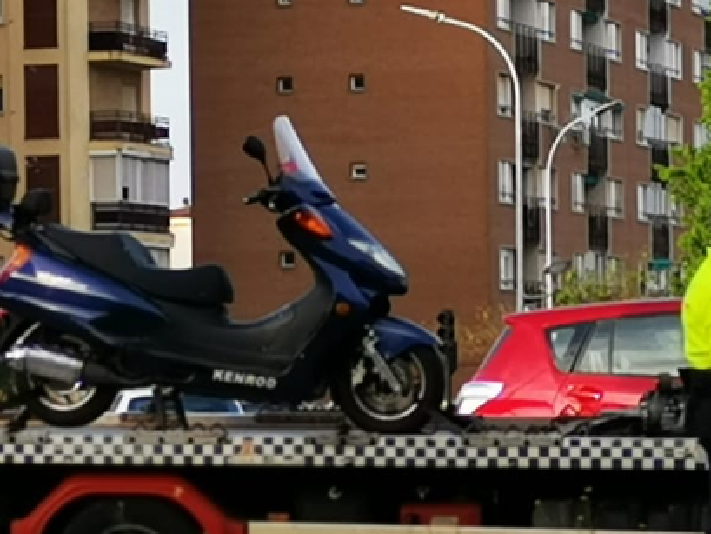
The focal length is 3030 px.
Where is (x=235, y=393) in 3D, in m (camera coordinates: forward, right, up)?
(14.54, -0.57, -0.61)

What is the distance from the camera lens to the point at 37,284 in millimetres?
14505

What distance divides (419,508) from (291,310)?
127 centimetres

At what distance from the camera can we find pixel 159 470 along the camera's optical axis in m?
14.1

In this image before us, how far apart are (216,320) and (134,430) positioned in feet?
2.52

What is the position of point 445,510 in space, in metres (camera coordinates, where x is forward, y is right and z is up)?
(13.92, 0.41, -1.12)

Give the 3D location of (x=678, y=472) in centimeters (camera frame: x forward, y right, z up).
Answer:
(1349, 144, -92)

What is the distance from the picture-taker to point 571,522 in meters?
13.7

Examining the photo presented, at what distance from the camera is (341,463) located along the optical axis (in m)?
13.9

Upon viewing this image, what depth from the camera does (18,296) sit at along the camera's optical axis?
47.7 feet

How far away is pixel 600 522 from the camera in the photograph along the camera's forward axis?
1369 cm

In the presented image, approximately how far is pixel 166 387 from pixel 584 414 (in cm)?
300

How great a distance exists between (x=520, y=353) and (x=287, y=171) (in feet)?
12.3

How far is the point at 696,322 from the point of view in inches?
485

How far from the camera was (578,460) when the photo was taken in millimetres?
13572

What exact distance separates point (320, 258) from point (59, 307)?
1.26 metres

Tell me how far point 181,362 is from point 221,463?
71 cm

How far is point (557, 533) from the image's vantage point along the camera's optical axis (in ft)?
44.6
